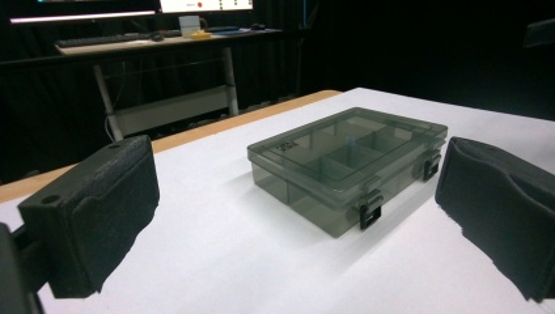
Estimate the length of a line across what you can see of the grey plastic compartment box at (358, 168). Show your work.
Actual size ~ 20.5 cm
Edge pixels: (278, 197), (446, 137)
Apparent size = sqrt((446 - 278)**2 + (197 - 137)**2) = 178 px
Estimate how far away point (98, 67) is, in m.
1.383
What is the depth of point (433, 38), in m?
0.862
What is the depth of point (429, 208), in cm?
28.0
